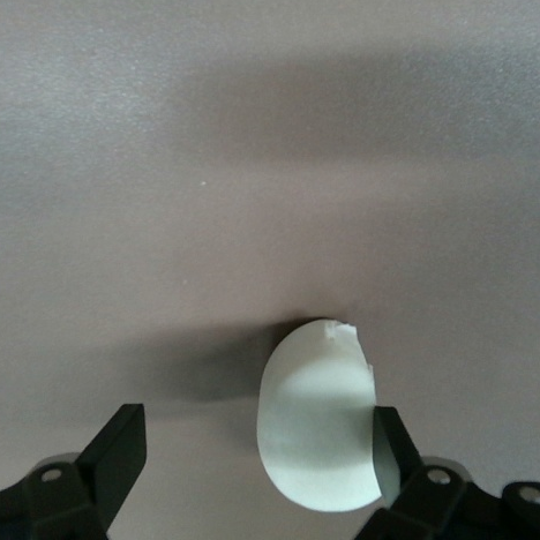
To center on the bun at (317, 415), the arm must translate right.
